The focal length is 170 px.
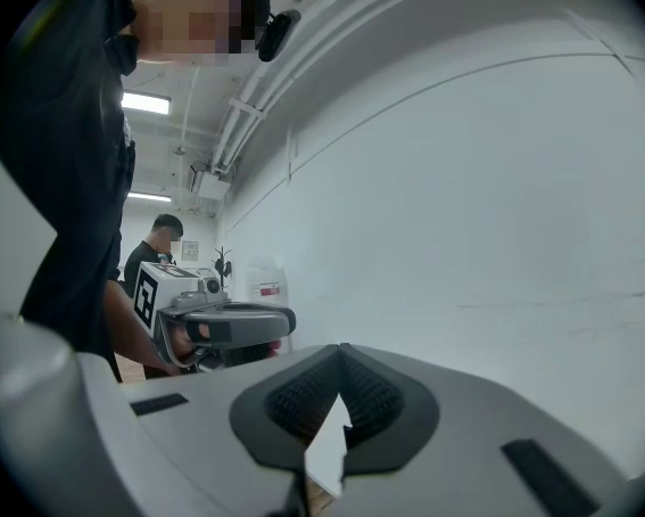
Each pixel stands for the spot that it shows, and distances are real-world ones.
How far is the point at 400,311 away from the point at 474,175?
645 mm

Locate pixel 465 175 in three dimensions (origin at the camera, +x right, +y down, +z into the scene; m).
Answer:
(0.553, -0.328, 0.506)

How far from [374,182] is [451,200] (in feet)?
1.298

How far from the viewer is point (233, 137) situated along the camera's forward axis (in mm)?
1715

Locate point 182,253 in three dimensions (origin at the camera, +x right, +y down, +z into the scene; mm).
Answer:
(-3779, -146, 3989)

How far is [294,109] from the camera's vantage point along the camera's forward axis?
1546mm

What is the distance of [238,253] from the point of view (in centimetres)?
257.2

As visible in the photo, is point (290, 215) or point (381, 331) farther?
point (290, 215)

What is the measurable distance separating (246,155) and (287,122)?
52.56 inches

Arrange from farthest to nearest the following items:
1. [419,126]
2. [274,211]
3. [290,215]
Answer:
[274,211]
[290,215]
[419,126]

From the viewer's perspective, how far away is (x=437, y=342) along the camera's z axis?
0.572 m

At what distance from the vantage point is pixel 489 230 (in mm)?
450

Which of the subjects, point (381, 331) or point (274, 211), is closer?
point (381, 331)

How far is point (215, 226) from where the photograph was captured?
4.563 m

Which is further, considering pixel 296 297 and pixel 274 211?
pixel 274 211

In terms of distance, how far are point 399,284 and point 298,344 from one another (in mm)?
970

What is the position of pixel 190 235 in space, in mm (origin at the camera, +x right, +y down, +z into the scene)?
(-3640, -644, 4137)

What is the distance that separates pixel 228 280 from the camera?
9.749 ft

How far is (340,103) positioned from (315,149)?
41.1 centimetres

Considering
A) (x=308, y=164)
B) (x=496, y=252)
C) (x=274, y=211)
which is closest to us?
(x=496, y=252)

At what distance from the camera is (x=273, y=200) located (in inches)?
66.28

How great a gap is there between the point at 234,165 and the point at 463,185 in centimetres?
336.8

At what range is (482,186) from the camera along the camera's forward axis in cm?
46.0
